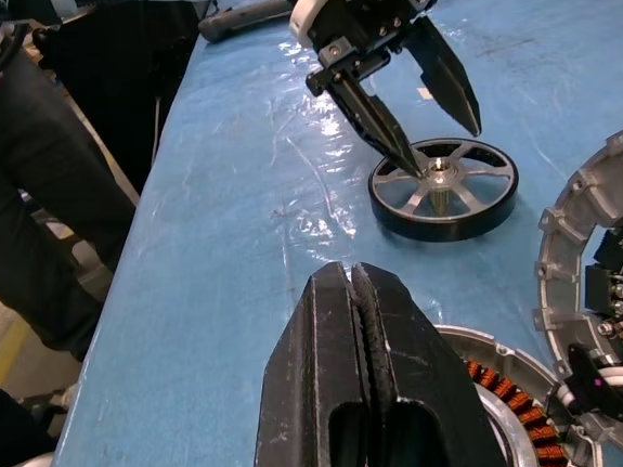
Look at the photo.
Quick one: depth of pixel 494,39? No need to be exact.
That's 42 cm.

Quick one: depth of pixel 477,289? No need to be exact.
That's 22 cm.

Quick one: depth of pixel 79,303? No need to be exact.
That's 93 cm.

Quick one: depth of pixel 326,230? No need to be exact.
That's 28 cm.

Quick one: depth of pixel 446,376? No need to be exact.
That's 6 cm.

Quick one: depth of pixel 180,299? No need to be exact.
That's 27 cm.

